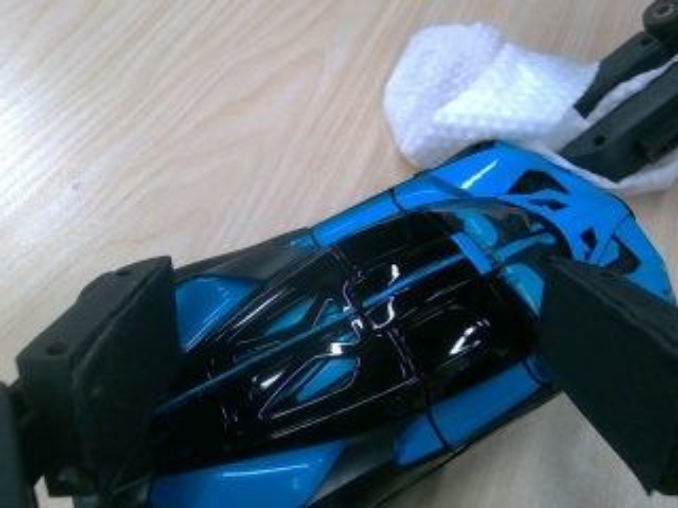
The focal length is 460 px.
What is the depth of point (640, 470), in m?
0.067
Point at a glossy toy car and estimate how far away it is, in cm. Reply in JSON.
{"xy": [354, 322], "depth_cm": 9.4}
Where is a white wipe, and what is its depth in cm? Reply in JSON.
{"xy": [477, 89], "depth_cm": 13.8}
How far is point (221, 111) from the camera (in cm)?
17.8
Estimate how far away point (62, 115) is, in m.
0.177
